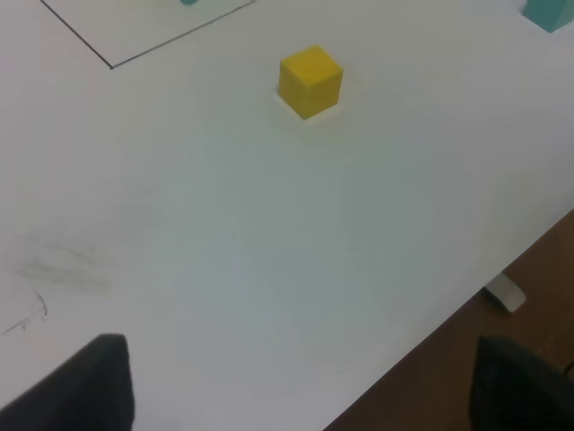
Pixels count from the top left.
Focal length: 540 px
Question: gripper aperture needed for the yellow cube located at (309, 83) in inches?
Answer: 2.3 inches

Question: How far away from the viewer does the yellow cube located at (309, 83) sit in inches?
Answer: 17.8 inches

